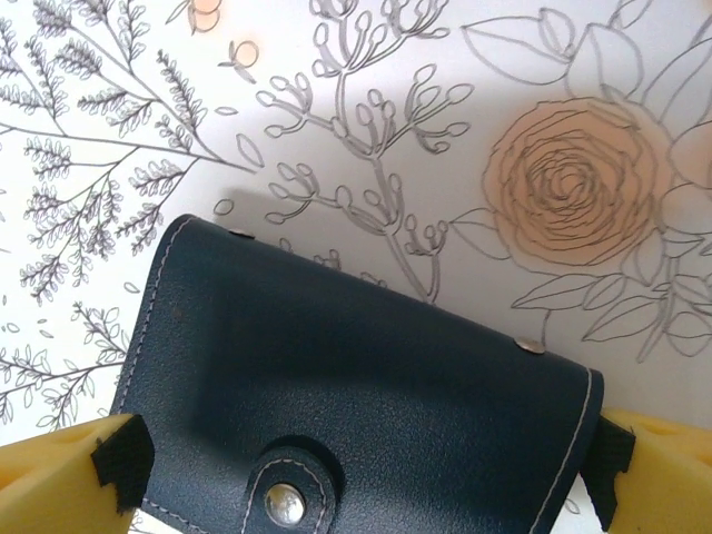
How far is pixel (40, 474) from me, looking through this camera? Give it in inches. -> It's roughly 2.7 inches from the lens.
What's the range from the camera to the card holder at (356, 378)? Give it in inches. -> About 3.6 inches from the camera.
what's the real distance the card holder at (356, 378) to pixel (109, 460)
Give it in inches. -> It's about 1.9 inches.
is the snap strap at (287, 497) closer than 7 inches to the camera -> Yes
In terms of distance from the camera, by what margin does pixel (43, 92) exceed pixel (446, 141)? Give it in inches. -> Around 1.1 inches, I think.
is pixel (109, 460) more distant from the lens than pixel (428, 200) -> No
